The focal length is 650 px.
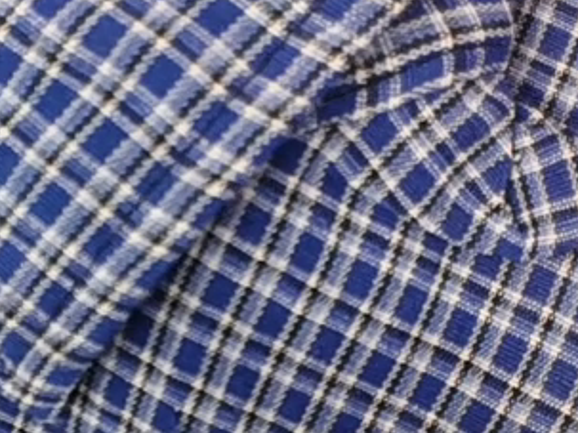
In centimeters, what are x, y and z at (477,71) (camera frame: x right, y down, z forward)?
(2.3, -1.7, 7.5)

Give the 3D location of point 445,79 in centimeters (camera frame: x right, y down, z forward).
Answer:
(1.8, -1.6, 7.4)

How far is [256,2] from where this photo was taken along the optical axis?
0.215ft

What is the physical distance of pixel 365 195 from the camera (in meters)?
0.078

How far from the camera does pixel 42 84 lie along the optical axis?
68 millimetres

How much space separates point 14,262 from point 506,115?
0.061 m

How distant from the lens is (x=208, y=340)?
0.262ft

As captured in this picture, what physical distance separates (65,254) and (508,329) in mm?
53

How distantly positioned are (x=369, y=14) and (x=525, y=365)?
0.143 feet

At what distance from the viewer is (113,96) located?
67mm

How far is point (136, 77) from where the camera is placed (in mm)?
67

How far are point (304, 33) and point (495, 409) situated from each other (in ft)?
0.159

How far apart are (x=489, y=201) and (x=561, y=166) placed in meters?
0.010

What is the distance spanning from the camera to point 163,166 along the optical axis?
0.068 meters

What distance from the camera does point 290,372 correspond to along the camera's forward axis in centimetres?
8.0

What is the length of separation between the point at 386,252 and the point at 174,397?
0.032 m

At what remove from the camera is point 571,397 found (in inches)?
2.86

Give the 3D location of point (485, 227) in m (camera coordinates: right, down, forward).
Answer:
(0.023, 0.001, 0.075)
